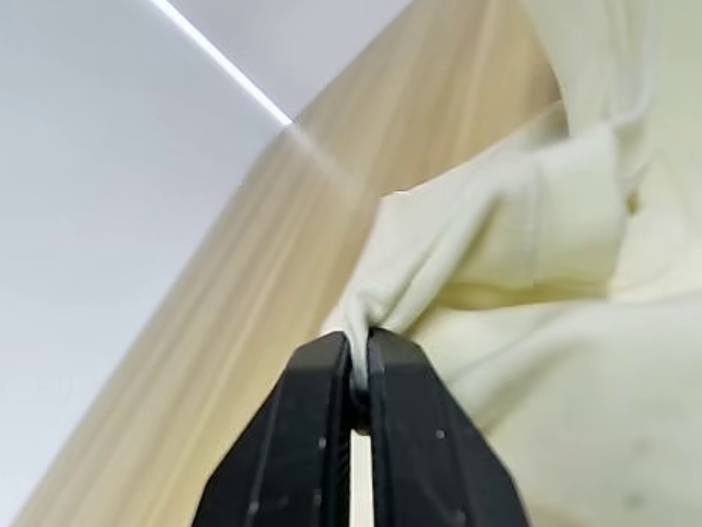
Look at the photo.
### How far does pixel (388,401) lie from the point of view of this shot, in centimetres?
Around 6.7 cm.

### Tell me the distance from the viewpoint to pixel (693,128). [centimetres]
About 18.6 cm.

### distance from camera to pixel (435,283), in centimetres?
10.4 cm from the camera.

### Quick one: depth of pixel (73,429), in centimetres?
The camera is 60.2 cm from pixel (73,429).

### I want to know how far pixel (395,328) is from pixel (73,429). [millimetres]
Roughly 665 mm in a straight line.

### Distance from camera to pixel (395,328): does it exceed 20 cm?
No

